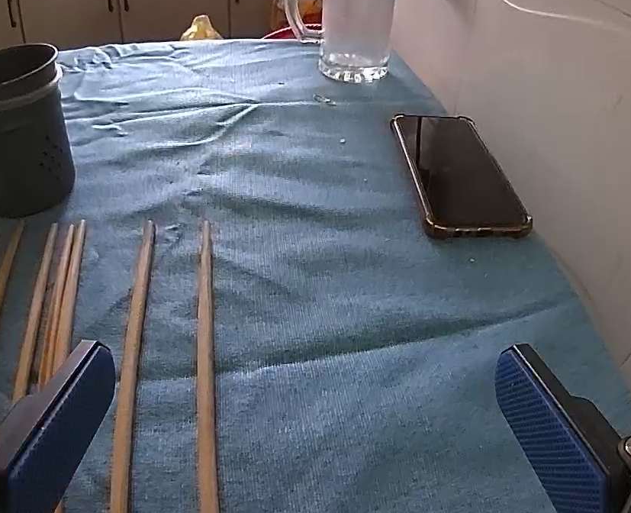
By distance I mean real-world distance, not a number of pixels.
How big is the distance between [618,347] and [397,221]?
0.264 m

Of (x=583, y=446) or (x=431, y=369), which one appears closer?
(x=583, y=446)

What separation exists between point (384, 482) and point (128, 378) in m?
0.125

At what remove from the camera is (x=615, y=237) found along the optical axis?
0.368 m

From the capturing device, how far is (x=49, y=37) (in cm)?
128.3

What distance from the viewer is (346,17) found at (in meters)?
0.451

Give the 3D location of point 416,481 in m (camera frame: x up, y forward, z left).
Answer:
(-0.096, 0.180, -0.043)

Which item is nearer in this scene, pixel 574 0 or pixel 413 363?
pixel 413 363

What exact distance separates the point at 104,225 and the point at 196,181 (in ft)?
0.248

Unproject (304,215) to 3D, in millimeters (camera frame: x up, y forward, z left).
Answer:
(27, 309, 8)

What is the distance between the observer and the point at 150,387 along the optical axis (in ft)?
0.675

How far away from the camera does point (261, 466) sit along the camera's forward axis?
0.182 m

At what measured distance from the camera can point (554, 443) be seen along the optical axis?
3.23 inches

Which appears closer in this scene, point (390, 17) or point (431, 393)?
point (431, 393)

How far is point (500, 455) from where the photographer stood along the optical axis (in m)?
0.188

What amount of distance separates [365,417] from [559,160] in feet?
1.226

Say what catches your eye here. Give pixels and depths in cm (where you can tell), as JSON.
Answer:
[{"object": "black phone", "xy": [457, 175], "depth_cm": 34.2}, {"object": "holder", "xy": [15, 134], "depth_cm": 24.5}, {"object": "glass mug", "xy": [358, 19]}]

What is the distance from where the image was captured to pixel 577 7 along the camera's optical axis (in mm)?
361
